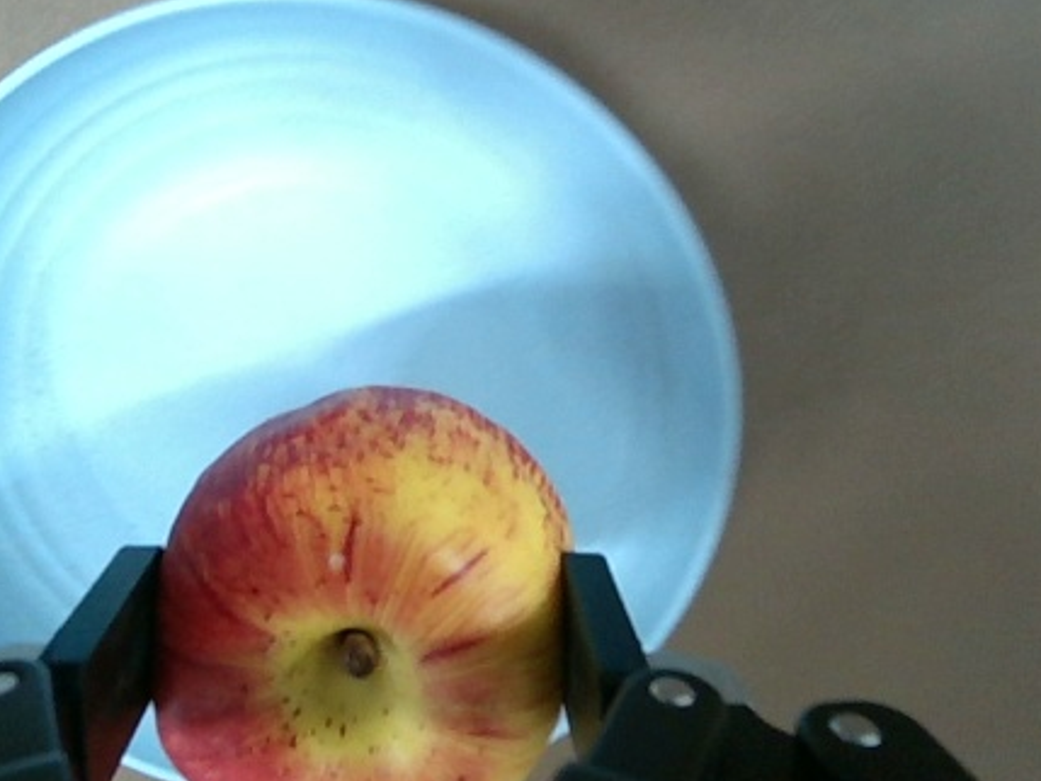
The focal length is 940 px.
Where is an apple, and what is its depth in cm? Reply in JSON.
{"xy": [360, 673], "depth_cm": 13.7}
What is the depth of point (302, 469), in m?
0.137
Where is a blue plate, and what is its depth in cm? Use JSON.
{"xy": [243, 202], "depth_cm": 21.8}
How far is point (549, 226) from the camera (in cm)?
21.3
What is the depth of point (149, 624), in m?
0.149
